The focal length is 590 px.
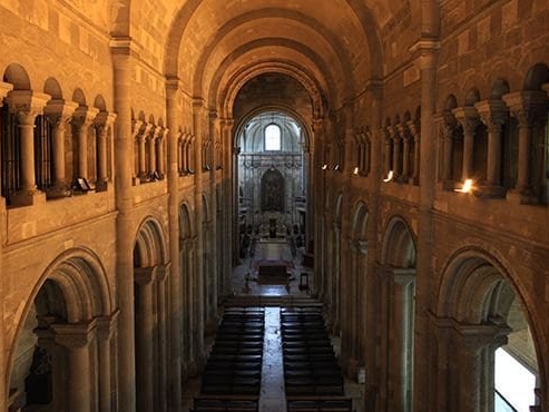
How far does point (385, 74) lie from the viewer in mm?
16265

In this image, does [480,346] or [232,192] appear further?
[232,192]

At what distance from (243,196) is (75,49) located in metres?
50.1

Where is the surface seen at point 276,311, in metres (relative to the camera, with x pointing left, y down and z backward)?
(-0.12, 5.88, -32.84)

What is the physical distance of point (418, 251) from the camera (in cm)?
1230

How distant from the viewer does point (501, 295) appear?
1064 centimetres

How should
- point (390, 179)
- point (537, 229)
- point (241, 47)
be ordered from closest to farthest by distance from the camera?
point (537, 229) → point (390, 179) → point (241, 47)

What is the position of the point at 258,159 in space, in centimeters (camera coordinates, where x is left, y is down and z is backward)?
(161, -476, -6046)

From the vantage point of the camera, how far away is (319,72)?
29542mm

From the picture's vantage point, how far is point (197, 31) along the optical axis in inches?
827

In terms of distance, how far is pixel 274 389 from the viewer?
72.1 ft

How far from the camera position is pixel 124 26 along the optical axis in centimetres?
1228

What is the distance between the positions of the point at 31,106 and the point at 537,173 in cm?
714

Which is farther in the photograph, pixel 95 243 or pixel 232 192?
pixel 232 192

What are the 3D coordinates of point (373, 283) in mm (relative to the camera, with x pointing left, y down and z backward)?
(-2883, 2251, -17108)

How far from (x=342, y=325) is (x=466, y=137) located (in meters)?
15.4

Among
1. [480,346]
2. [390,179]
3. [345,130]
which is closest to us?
[480,346]

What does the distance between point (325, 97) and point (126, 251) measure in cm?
2056

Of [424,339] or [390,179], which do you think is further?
[390,179]

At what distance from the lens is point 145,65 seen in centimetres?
1488

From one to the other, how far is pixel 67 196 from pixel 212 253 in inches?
725

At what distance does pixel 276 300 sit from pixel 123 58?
22.1 m

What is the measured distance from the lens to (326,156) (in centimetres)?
3201
